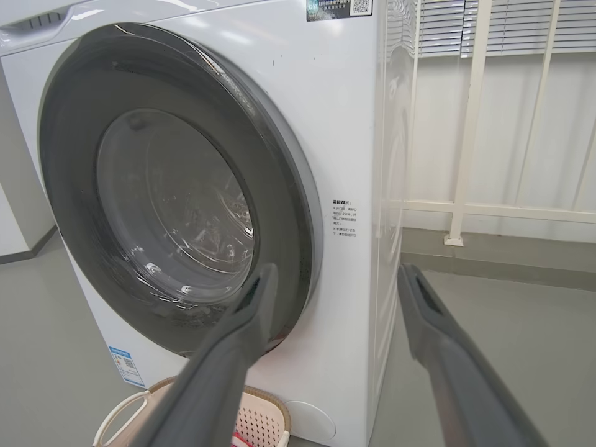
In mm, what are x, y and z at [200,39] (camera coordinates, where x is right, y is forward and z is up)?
(-105, 333, 197)

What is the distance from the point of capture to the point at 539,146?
3.063 ft

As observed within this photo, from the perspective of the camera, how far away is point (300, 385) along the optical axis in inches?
18.69

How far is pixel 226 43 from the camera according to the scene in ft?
1.063

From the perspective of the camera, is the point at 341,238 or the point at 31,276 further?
the point at 31,276

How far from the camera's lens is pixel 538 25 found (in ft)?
2.613

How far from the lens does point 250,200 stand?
0.361m

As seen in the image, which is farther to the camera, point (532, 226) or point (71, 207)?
point (532, 226)

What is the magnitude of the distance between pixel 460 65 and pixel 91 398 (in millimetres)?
1330

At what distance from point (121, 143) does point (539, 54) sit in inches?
44.58

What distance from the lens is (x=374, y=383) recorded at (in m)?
0.473

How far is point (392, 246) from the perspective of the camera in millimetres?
510

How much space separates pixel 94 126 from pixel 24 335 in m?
0.844

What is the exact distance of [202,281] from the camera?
0.531 meters

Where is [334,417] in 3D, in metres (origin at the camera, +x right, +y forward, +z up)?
(0.056, 0.470, -0.303)

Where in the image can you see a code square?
[361,7]

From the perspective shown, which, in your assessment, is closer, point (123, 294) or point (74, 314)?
point (123, 294)

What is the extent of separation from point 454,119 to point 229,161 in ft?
3.014
